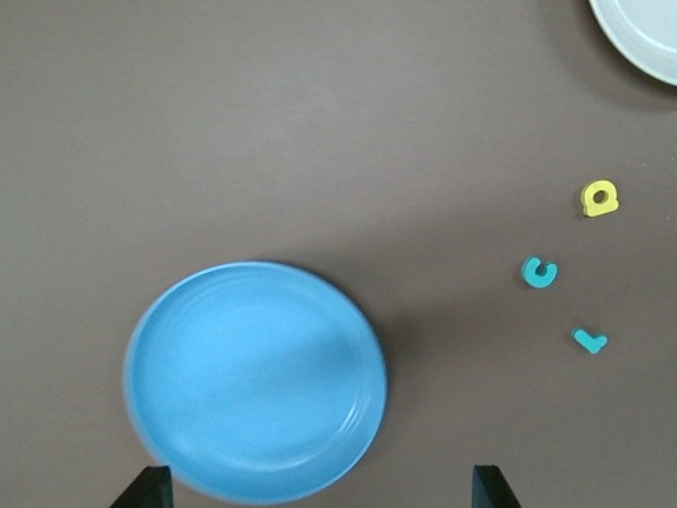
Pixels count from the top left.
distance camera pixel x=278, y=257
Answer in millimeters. Roughly 397 mm.
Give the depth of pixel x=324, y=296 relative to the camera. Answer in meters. Roughly 0.385 m.
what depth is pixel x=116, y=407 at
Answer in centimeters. Roughly 41.8 cm.
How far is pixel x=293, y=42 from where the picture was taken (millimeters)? Roughly 374 mm.
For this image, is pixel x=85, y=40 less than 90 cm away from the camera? Yep.
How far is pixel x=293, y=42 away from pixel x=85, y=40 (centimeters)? Roughly 14.8 cm.
